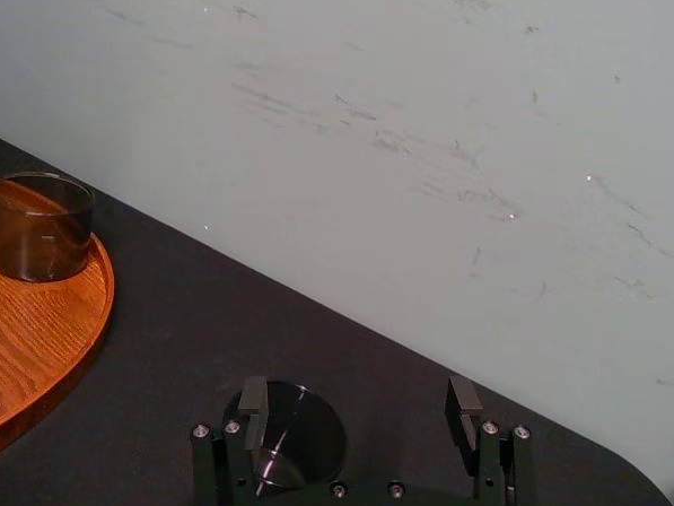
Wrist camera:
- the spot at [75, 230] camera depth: 0.331 meters
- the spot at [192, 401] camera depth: 0.294 meters
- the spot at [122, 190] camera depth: 0.492 meters
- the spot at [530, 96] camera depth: 0.343 meters
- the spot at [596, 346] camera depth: 0.391 meters
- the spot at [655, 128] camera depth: 0.323 meters
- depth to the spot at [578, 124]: 0.339 meters
